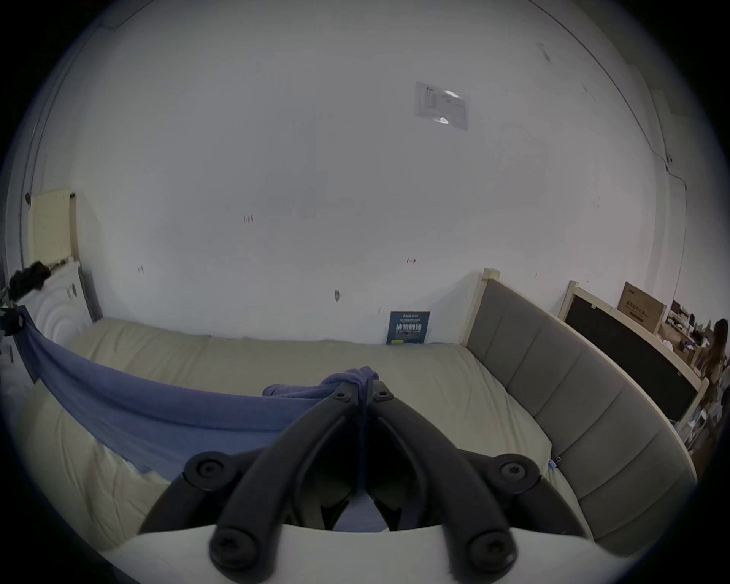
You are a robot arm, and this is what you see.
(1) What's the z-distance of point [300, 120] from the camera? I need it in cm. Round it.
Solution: 56
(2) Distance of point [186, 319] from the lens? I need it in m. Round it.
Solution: 0.76
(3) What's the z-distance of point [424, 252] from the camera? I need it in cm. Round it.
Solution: 80
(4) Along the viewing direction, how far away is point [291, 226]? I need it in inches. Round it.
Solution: 28
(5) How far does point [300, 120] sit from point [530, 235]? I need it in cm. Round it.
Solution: 109
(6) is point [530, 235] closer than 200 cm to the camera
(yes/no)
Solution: yes
